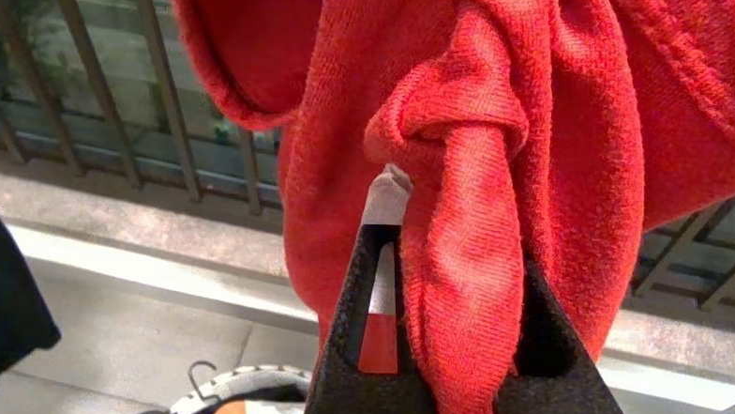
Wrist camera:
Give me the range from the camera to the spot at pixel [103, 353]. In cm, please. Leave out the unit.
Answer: 134
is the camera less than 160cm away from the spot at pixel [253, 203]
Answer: yes
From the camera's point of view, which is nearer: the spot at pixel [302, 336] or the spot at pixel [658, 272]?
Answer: spot at pixel [658, 272]
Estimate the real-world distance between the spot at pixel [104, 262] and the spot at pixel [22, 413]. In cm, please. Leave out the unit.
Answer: 34
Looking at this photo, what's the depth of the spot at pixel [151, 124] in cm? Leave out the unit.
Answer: 112
